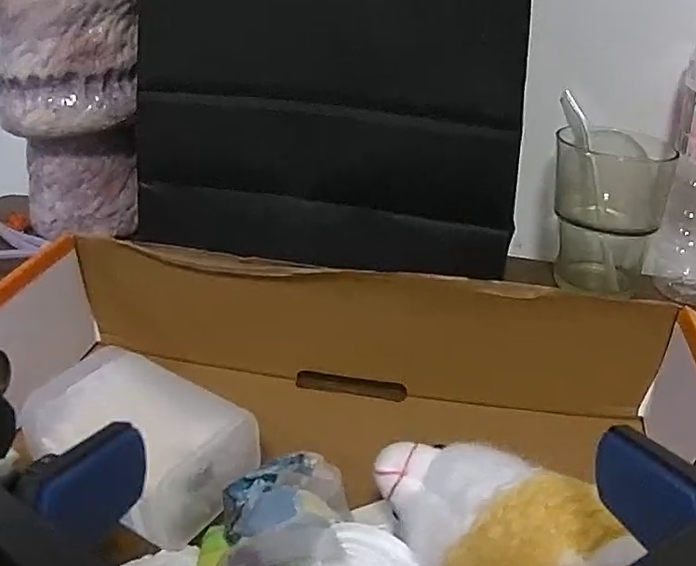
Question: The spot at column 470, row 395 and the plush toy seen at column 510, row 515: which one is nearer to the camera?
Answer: The plush toy seen at column 510, row 515.

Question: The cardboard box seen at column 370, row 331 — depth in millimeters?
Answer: Approx. 349 mm.

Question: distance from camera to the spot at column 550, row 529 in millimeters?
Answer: Approx. 163 mm.

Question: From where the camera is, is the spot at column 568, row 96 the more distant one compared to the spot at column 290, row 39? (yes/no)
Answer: Yes.

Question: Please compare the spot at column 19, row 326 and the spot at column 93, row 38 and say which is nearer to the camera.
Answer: The spot at column 19, row 326.

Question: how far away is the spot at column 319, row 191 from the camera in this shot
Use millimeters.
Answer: Approx. 439 mm.

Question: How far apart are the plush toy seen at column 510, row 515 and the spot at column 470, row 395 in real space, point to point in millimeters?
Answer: Approx. 183 mm.

